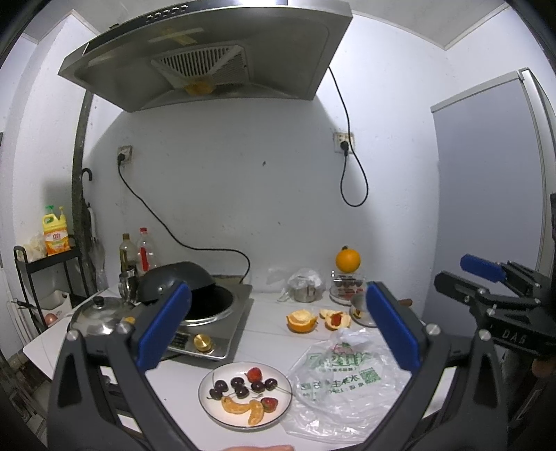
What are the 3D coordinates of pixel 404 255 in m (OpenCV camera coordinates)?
(0.622, 0.155, 0.893)

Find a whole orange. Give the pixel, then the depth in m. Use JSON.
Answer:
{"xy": [348, 261], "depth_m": 0.726}

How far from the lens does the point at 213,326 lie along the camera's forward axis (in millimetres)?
482

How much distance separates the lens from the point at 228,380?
1.209 ft

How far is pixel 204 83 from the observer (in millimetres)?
599

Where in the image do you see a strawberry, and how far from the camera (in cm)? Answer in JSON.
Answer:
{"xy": [336, 319], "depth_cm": 60.0}

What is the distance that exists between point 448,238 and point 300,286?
0.604m

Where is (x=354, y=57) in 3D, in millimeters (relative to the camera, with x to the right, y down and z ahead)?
(392, -841, 777)

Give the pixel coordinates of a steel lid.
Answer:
[96, 314]

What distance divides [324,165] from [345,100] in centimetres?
33.5

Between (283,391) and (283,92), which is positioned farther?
(283,92)

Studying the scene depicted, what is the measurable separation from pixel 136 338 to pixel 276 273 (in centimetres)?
83.3

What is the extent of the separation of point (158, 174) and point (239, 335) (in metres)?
0.727

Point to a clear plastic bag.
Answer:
(340, 378)

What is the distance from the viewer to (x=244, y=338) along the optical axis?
55.6cm

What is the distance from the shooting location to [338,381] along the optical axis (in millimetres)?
370

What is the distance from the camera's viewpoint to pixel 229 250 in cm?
85.7

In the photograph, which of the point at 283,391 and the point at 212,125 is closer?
the point at 283,391

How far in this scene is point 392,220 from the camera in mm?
872

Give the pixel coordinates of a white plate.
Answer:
(278, 409)

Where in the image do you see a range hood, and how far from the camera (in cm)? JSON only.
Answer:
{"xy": [209, 52], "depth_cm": 49.2}

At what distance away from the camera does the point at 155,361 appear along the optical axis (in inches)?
2.59

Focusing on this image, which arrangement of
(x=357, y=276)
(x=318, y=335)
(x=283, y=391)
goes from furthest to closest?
(x=357, y=276), (x=318, y=335), (x=283, y=391)
